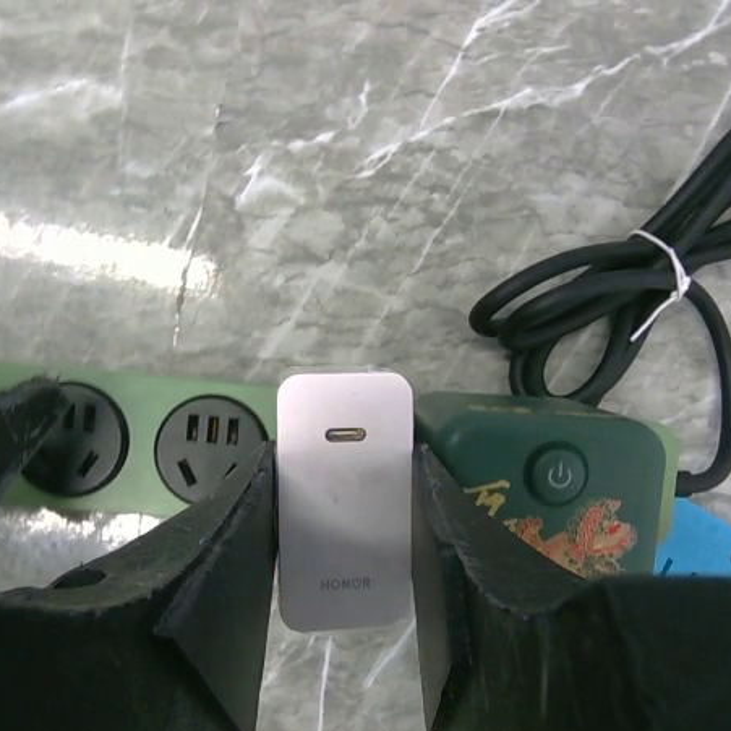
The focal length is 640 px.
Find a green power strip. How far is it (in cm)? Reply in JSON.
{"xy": [148, 397], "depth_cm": 20.2}
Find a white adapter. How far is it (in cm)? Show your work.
Position in the image: (342, 422)
Endpoints: (345, 371), (345, 628)
Apparent size = 628 − 371 = 257 px
True size ≈ 5.4 cm
Depth = focal length × true size ÷ apparent size = 640 × 5.4 ÷ 257 = 13.4 cm
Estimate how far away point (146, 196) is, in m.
0.234
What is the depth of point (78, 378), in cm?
19.9
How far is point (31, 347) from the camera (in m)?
0.229
